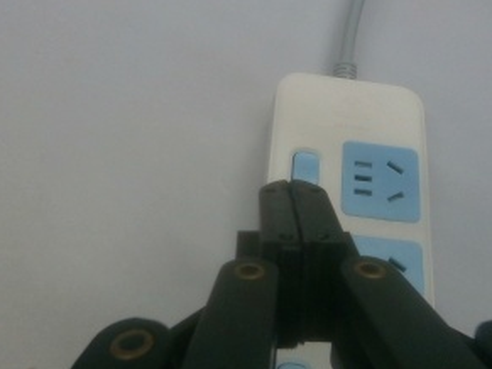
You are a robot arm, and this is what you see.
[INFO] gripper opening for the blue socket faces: 34 mm
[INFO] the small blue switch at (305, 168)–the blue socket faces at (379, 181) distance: 33 mm
